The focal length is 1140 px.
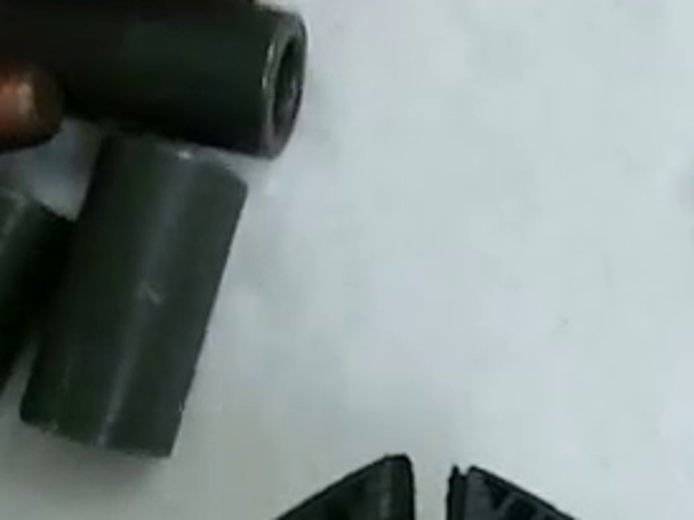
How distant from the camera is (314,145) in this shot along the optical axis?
0.152 meters

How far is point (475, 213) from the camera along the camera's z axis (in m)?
0.148

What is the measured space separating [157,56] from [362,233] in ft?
0.109

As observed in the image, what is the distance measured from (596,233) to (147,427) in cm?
6.0

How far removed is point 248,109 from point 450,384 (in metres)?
0.042

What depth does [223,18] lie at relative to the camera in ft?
0.461

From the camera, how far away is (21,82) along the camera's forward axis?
0.445 feet

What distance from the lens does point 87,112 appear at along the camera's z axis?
0.145 m

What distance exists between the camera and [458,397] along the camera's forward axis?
14.4cm

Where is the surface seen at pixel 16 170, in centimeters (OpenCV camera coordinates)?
(-4.3, -1.2, 15.6)

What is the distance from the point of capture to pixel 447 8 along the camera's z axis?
0.502ft

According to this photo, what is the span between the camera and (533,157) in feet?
0.485

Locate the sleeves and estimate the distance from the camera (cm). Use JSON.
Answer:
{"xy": [137, 294], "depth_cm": 13.1}

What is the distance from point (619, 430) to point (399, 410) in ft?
0.091

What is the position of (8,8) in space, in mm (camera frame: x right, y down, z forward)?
(-40, -30, 143)
